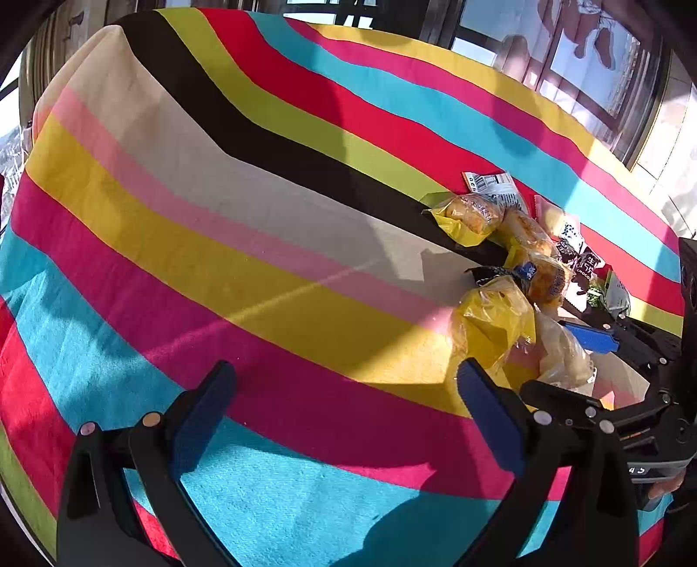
Would you say the striped cloth at (218, 218) sits under 130mm away from the camera?
A: No
B: Yes
A: No
How far into the scene is the spot at (292, 60), counting from the camera?
A: 385mm
B: 1079mm
C: 645mm
D: 230mm
D: 230mm
Depth estimate for the spot at (262, 186), please.
A: 198mm
B: 96mm
A: 198mm
